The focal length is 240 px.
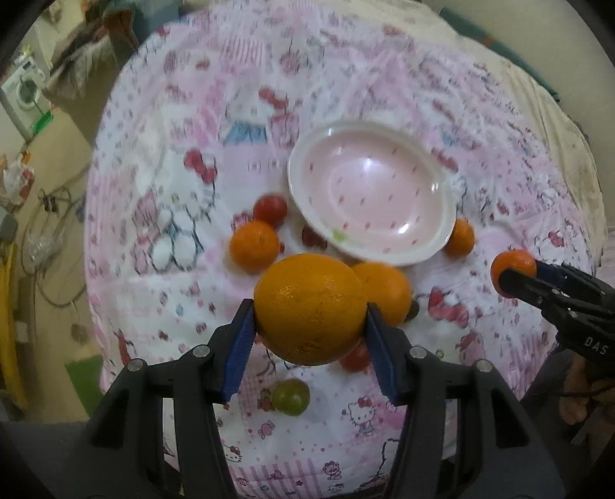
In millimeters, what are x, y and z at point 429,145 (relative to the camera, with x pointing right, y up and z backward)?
(180, 151, -300)

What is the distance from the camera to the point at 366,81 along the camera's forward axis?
0.34m

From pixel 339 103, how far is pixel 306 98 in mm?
51

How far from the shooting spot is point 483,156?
1.014 feet

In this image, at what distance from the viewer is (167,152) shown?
0.21 m

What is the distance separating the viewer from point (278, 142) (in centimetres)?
26.3

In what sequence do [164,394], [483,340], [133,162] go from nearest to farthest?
[164,394]
[483,340]
[133,162]

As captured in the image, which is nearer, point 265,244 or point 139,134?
point 265,244

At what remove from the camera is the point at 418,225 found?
25.2 cm

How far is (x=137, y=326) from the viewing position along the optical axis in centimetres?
15.8

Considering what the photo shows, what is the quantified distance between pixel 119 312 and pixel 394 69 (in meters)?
0.61

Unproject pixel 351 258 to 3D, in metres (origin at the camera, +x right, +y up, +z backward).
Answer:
(0.041, -0.012, -0.227)

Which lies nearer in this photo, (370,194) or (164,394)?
(164,394)

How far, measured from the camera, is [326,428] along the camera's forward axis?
6.08 inches

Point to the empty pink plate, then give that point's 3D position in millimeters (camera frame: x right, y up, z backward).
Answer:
[423, 257], at (110, -11, -211)

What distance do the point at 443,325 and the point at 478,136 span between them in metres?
0.35

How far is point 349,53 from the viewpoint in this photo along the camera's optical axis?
1.239 ft

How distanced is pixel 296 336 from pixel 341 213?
0.17 meters
